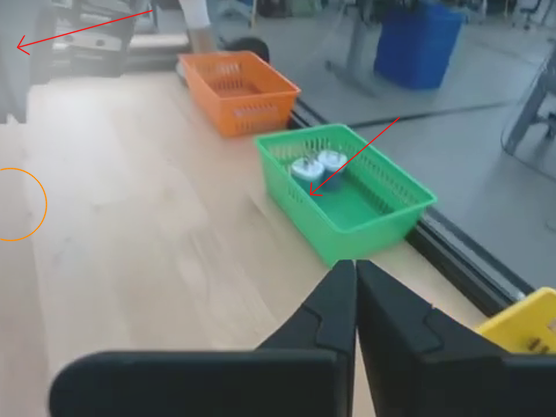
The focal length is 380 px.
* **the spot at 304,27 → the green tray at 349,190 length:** 4.1 meters.
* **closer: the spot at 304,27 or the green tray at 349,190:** The green tray at 349,190.
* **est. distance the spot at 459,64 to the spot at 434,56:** 1.0 meters.
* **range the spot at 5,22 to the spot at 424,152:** 2.3 meters.
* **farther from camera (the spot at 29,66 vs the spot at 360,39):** The spot at 360,39.
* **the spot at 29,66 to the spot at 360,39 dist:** 3.0 meters.
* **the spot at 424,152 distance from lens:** 2.2 meters.
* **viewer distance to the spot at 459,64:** 3.7 meters.
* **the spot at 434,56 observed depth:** 2.9 meters.
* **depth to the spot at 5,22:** 0.2 meters.
